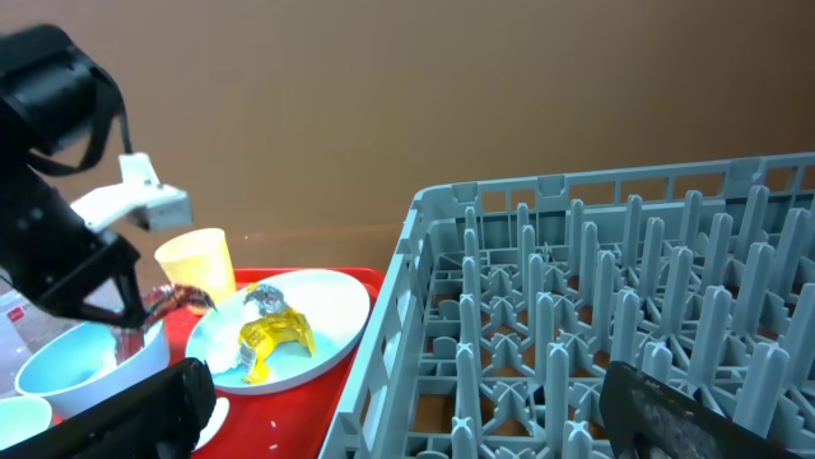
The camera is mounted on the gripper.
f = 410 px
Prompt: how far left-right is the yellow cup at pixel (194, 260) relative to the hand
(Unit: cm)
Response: The TCP must translate sideways to align with the yellow cup at pixel (194, 260), by 22.8 centimetres to the left.

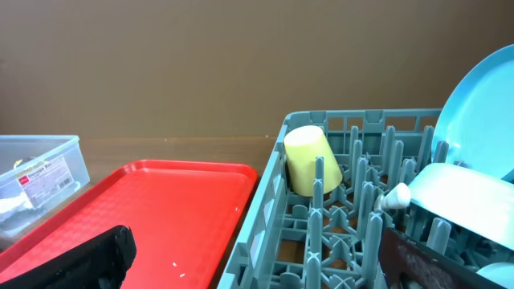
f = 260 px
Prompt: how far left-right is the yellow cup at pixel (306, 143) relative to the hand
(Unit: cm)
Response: The TCP must translate sideways to align with the yellow cup at pixel (306, 143), by 6.7 centimetres to the right.

